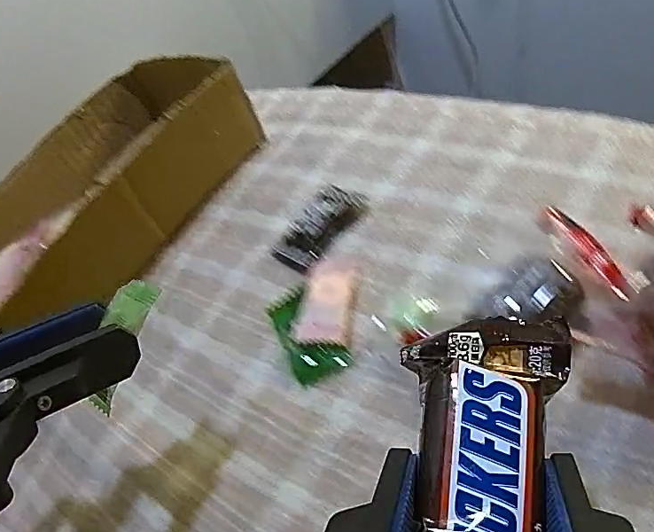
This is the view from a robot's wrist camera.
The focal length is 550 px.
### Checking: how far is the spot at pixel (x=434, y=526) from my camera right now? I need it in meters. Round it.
0.10 m

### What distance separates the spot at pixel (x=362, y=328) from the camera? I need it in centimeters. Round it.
23 cm

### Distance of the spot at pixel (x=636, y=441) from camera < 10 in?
yes

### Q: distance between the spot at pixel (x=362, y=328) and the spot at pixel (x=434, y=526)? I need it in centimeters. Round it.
14 cm

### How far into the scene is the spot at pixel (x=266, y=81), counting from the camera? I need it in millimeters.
639 mm

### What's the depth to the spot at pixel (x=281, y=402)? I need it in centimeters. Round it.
22 cm

